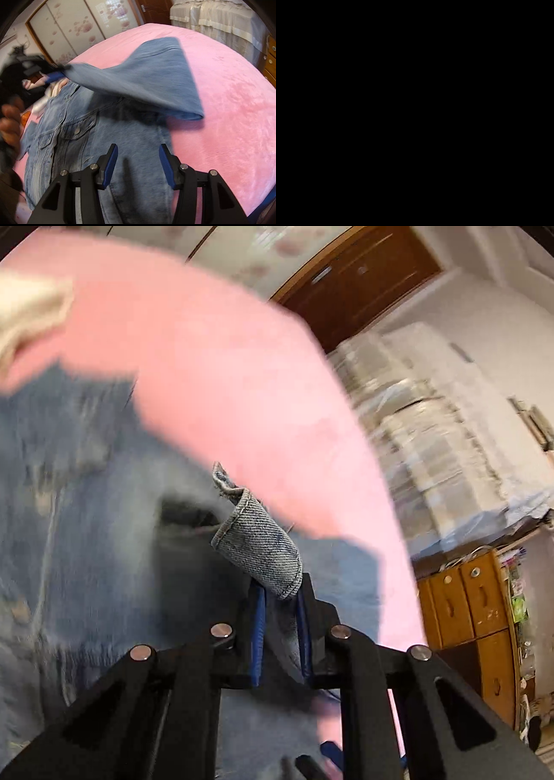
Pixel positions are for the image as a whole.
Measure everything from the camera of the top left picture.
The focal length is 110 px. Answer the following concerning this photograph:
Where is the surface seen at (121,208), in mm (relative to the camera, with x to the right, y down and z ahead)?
(-23, 115, 99)

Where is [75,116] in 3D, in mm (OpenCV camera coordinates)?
(-166, -4, 242)

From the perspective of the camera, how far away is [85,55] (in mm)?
851

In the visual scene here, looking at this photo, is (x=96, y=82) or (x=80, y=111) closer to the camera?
(x=96, y=82)

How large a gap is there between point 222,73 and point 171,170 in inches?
9.34

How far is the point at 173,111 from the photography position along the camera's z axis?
151 millimetres

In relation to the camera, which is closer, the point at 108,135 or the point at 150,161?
the point at 150,161

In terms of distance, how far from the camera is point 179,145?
0.437 feet

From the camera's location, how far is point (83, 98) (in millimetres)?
277

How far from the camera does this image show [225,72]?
0.168 meters

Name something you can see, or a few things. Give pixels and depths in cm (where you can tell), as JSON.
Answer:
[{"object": "pink cover", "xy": [224, 107], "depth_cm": 13.4}, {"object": "dark brown door", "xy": [152, 8]}, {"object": "sliding wardrobe", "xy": [69, 32]}]

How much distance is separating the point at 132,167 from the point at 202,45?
1.420 feet

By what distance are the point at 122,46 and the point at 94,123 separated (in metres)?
0.514

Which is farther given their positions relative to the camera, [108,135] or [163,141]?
[108,135]

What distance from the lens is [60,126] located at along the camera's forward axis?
24.4 cm

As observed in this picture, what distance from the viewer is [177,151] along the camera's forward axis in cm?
13.1

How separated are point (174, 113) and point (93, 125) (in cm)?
15.3

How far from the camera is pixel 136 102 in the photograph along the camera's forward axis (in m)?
0.187
